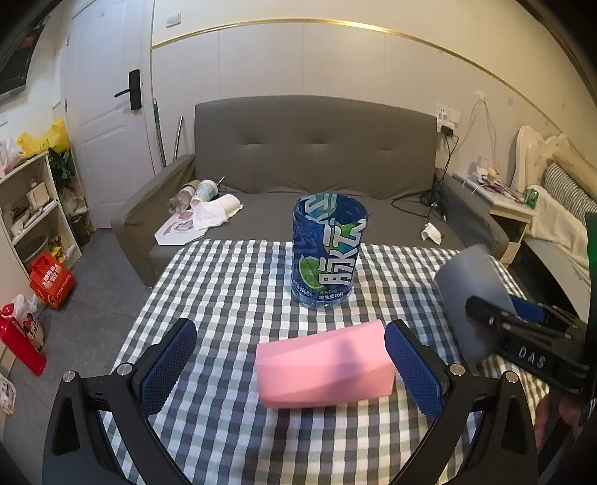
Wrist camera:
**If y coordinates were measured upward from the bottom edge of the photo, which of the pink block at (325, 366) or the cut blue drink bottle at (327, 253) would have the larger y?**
the cut blue drink bottle

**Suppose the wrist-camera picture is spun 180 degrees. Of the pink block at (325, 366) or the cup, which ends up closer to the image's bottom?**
the cup

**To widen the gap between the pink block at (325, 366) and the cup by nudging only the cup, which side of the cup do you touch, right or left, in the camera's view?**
left

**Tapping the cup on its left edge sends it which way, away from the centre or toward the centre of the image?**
away from the centre

